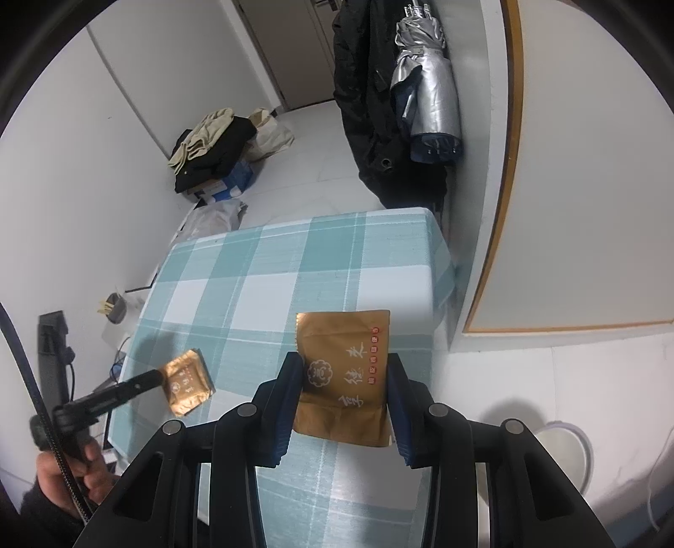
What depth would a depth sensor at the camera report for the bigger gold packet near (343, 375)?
4.5 inches.
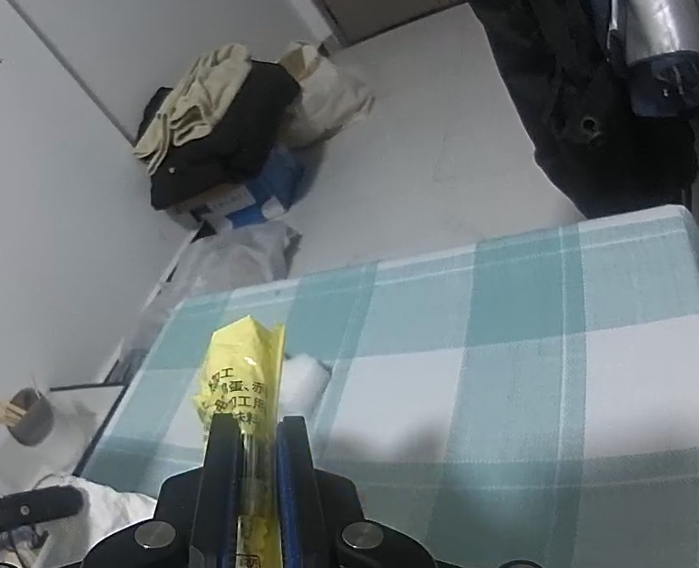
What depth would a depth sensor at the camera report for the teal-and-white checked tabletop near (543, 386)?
9.5 inches.
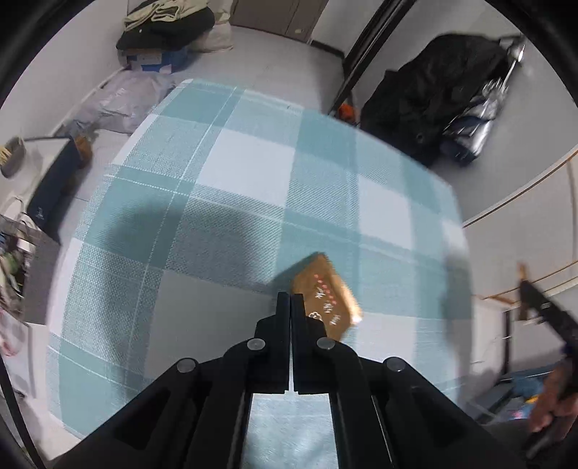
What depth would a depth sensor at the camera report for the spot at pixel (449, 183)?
14.2 inches.
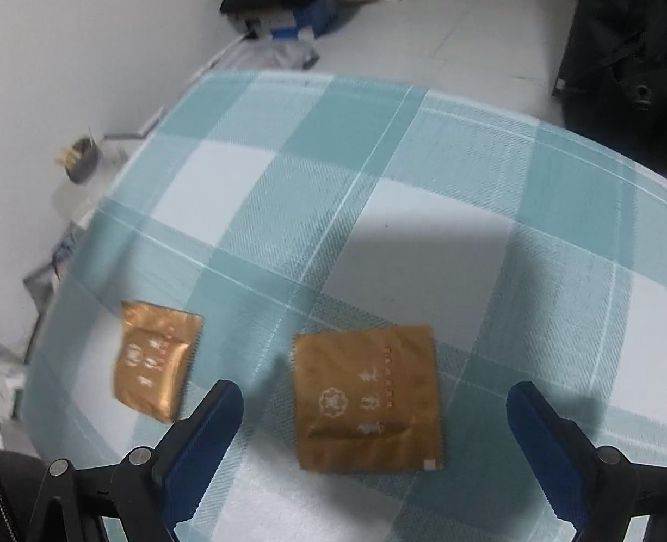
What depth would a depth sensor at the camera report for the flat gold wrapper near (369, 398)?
5.0 inches.
